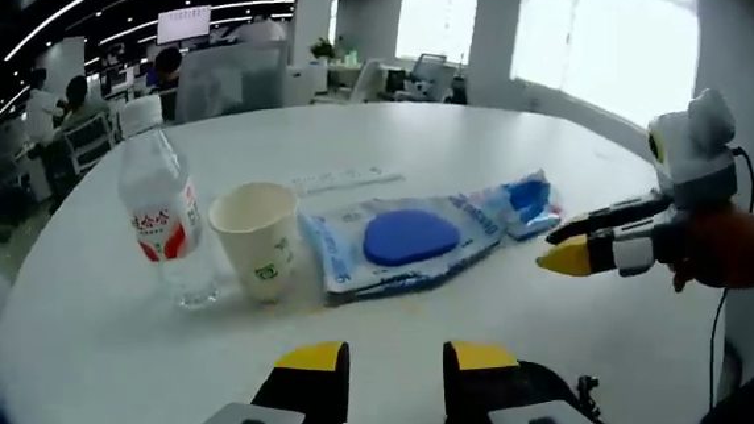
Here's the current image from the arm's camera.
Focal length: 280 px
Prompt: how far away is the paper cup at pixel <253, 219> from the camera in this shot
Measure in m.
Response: 0.212 meters

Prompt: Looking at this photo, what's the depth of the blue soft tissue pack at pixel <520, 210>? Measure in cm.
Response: 34.1 centimeters

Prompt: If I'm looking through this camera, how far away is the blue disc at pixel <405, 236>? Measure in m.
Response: 0.276 meters

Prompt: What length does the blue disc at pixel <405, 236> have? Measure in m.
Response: 0.096 meters

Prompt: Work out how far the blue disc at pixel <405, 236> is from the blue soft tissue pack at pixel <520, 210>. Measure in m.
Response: 0.161 meters

